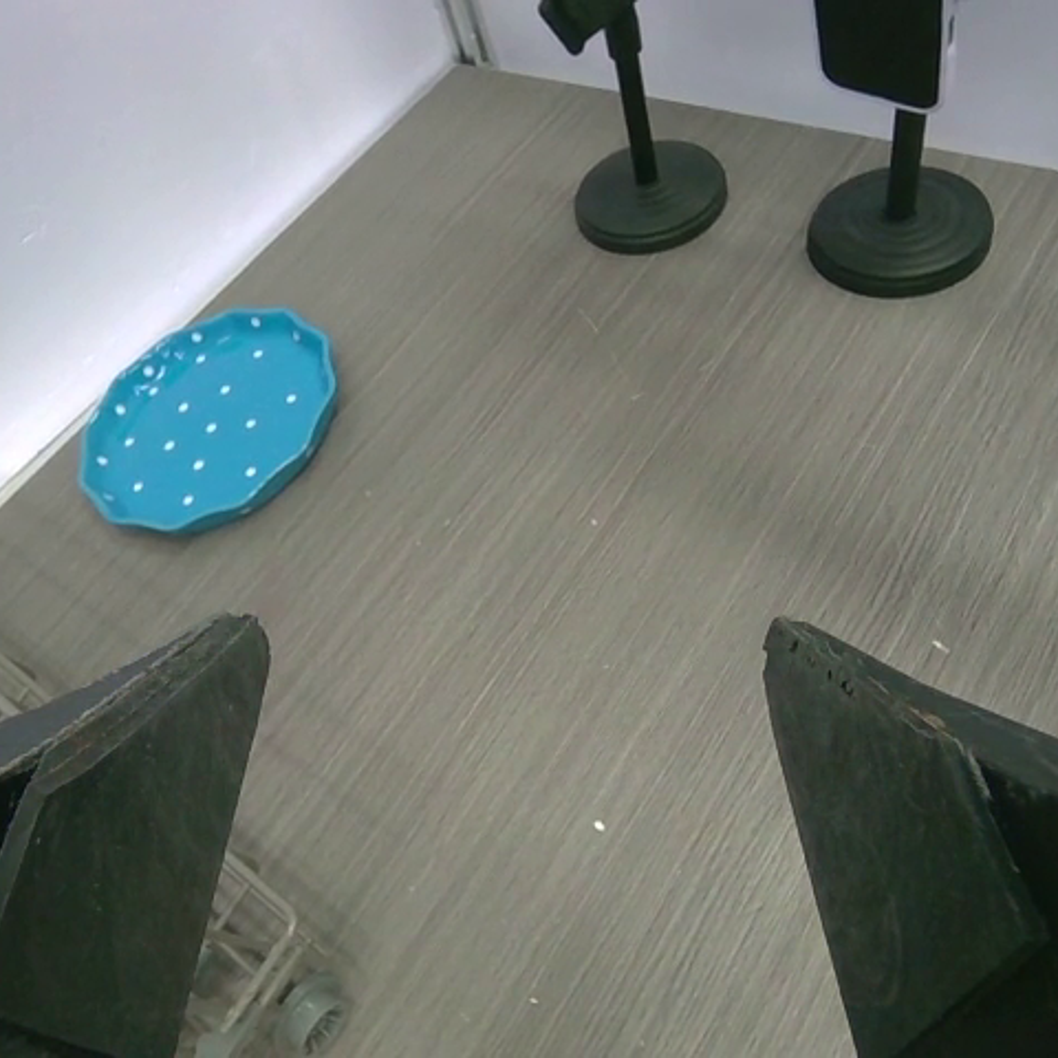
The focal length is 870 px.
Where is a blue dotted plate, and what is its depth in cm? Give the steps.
Position in the image: (212, 422)
Edge pixels: (97, 512), (325, 335)
Span in the image = √((325 − 97)² + (512 − 335)²) = 289 px
Real span ≈ 19.7 cm
Depth = focal length × real span / span in the image = 870 × 19.7 / 289 = 59.3 cm
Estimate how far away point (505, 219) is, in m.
0.676
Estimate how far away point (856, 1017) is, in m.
0.113
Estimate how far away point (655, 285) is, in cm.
59.7
